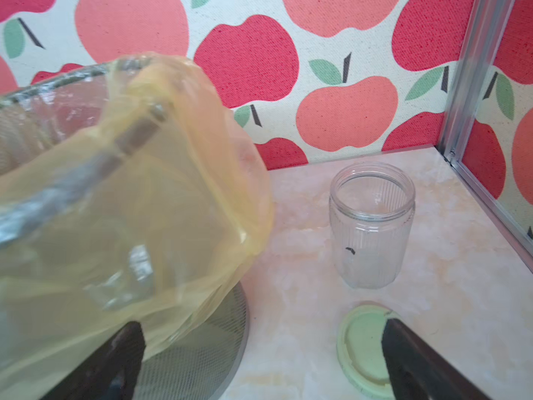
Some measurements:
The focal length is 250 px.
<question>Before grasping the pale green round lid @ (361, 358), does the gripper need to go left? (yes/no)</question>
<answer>no</answer>
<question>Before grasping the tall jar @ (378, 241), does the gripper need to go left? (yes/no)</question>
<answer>no</answer>
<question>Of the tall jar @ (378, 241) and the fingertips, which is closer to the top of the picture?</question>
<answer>the tall jar @ (378, 241)</answer>
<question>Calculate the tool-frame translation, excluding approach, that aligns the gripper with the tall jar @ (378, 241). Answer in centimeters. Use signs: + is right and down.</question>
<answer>(11.2, 5.8)</answer>
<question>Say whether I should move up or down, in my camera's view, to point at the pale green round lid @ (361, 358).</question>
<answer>down</answer>
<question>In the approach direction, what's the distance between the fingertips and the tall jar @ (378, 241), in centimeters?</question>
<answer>13.3</answer>
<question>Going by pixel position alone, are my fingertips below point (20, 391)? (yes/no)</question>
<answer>no</answer>
